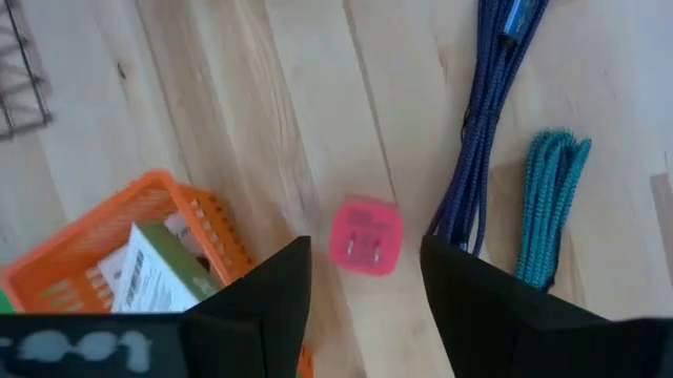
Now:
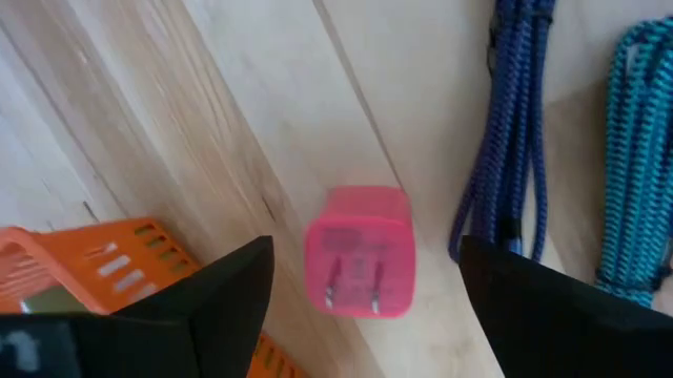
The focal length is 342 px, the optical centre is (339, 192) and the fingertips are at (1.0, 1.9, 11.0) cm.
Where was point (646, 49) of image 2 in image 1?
[546, 144]
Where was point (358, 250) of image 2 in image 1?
[368, 228]
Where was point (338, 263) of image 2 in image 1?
[353, 234]
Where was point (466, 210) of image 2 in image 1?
[436, 222]
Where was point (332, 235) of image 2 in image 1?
[353, 215]
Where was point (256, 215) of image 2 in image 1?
[290, 203]
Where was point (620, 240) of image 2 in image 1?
[527, 256]
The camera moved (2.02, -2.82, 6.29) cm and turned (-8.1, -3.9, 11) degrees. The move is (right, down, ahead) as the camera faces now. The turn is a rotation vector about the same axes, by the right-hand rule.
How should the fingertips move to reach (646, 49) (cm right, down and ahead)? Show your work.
Same point in image 1: (546, 144)
Lens distortion: small
Corrected for the turn = (546, 144) rotated by (8.1, 3.9, -11) degrees = (569, 45)
Disparity in x = 569 - 646 = -77 px
Pixels from centre = 569 - 339 = 230 px
Depth = (focal length * move right - pixels from centre * move ahead) / disparity = (342 * 2.02 - 230 * 6.29) / (-77) = (690.84 - 1446.7) / (-77) = -755.86 / (-77) = 9.8 cm
Right of the camera ≈ 8.9 cm
Down from the camera ≈ -4.2 cm
Offset = (right, down, depth) - fingertips = (8.9, -4.2, 9.8) - (1.0, 1.9, 11.0) = (7.9, -6.1, -1.2) cm
Would the fingertips close on that exact spot? no
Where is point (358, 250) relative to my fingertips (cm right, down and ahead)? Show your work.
Same point in image 1: (368, 228)
Lens distortion: small
Corrected for the turn = (368, 228) rotated by (8.1, 3.9, -11) degrees = (393, 171)
Disparity in y = 171 - 250 = -79 px
Pixels from centre = 171 - 192 = -21 px
Depth = (focal length * move down - pixels from centre * move ahead) / disparity = (342 * (-2.82) - (-21) * 6.29) / (-79) = (-964.44 - (-132.09)) / (-79) = -832.35 / (-79) = 10.5 cm
Right of the camera = (x - centre x) * depth / focal length = (358 - 339) * 10.5 / 342 = 0.6 cm
Down from the camera = (y - centre y) * depth / focal length = (250 - 192) * 10.5 / 342 = 1.8 cm
Offset = (right, down, depth) - fingertips = (0.6, 1.8, 10.5) - (1.0, 1.9, 11.0) = (-0.4, -0.1, -0.5) cm
Would the fingertips close on that exact spot? yes
